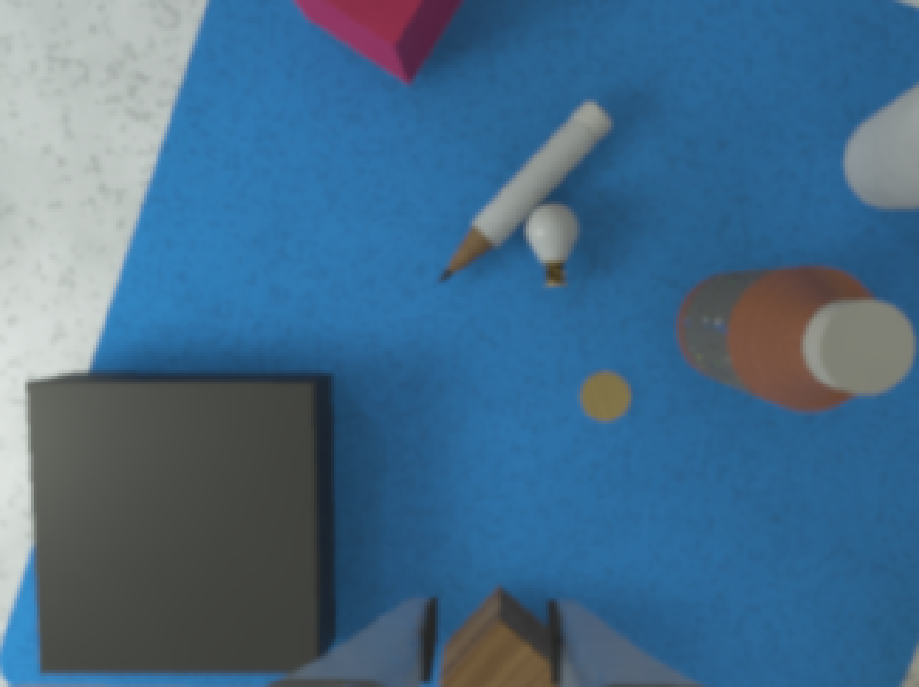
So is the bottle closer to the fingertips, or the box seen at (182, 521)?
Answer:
the bottle
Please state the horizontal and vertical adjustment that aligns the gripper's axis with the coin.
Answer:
5.5 centimeters to the right, 0.6 centimeters up
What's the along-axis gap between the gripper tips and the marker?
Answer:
21.9 centimeters
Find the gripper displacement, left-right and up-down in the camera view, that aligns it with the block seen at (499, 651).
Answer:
0.1 centimeters to the right, 10.4 centimeters down
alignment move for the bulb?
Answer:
2.6 centimeters to the right, 8.3 centimeters up
